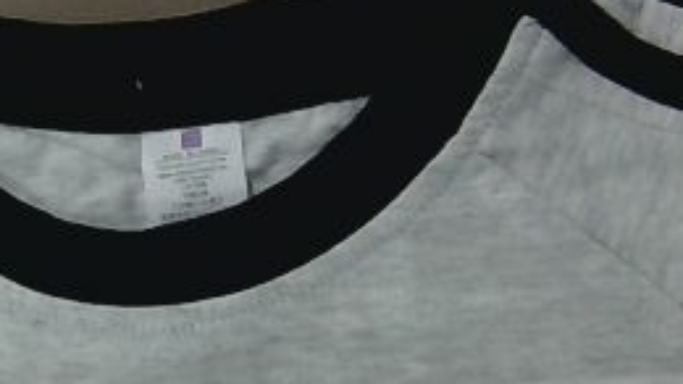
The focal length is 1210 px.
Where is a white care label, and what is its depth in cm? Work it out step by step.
Position in the image: (190, 167)
Endpoints: (142, 179), (243, 167)
Size in pixels = √((243 − 142)² + (179 − 167)²) = 102 px
True size ≈ 2.6 cm
Distance from the camera = focal length × true size / size in pixels = 1210 × 2.6 / 102 = 30.8 cm
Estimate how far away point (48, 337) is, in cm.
30.9
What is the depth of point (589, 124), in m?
0.285
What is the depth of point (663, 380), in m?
0.273
